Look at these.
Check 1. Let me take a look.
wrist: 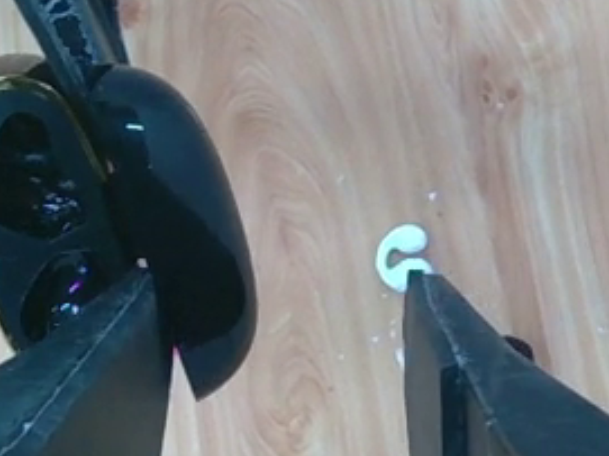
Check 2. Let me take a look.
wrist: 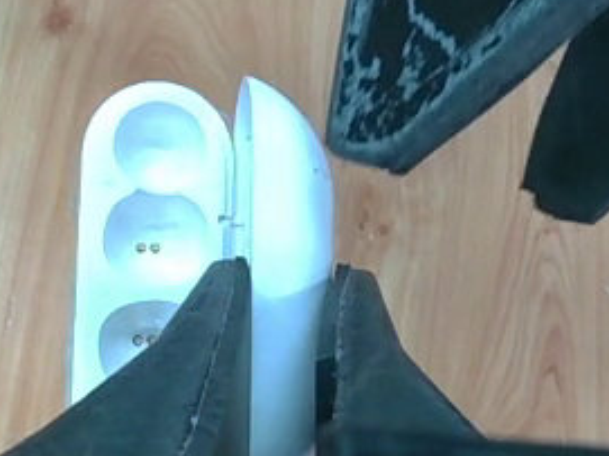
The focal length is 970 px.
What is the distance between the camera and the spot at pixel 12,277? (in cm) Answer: around 39.7 cm
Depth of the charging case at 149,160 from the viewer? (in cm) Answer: around 15.2 cm
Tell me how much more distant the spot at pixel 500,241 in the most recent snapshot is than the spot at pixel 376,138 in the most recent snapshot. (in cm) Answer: around 36.0 cm
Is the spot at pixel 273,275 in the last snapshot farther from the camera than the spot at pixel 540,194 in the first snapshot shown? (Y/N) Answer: N
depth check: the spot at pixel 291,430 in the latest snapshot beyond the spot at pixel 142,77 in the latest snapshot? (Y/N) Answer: N
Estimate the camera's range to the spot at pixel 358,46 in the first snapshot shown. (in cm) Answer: around 43.1 cm
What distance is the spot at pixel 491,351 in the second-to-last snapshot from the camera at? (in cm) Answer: around 10.7 cm
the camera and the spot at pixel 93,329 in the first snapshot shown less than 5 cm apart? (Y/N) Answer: N
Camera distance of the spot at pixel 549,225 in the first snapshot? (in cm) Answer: around 41.1 cm
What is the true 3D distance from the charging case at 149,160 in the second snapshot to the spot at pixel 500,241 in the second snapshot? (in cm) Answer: around 35.3 cm
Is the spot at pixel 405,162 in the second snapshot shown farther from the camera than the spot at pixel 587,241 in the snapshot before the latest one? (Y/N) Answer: N
